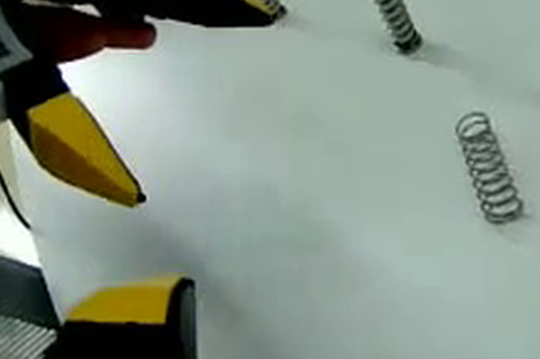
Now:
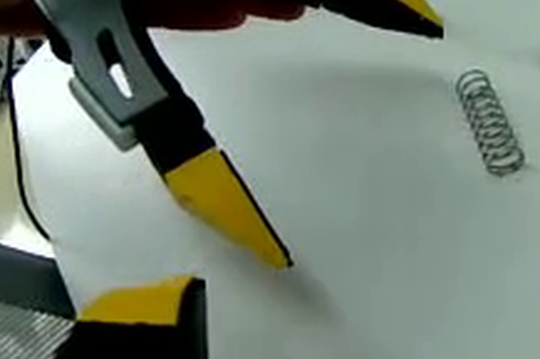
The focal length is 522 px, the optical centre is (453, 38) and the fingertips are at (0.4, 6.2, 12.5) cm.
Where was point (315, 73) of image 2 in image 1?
[309, 102]
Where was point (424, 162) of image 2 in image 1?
[423, 202]
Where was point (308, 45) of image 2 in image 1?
[303, 72]
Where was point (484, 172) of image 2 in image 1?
[482, 219]
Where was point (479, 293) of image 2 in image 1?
[475, 337]
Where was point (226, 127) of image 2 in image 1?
[215, 150]
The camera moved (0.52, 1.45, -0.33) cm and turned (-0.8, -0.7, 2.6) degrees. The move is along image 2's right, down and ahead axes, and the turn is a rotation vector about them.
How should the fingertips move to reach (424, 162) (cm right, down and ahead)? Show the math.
Same point in image 1: (423, 202)
Lens distortion: too large to triangulate
Depth by eye ≈ 22.3 cm
Right of the camera = (x - centre x) * depth / focal length = (424 - 453) * 22.3 / 522 = -1.2 cm
Down from the camera = (y - centre y) * depth / focal length = (162 - 38) * 22.3 / 522 = 5.3 cm
Offset = (right, down, depth) - fingertips = (-1.2, 5.3, 22.3) - (0.4, 6.2, 12.5) = (-1.6, -0.9, 9.8) cm
Between the fingers? no
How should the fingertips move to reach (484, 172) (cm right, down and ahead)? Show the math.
Same point in image 1: (482, 219)
Lens distortion: too large to triangulate
Depth by eye ≈ 20.8 cm
Right of the camera ≈ 1.2 cm
Down from the camera ≈ 5.5 cm
Offset = (right, down, depth) - fingertips = (1.2, 5.5, 20.8) - (0.4, 6.2, 12.5) = (0.8, -0.7, 8.3) cm
Between the fingers? no
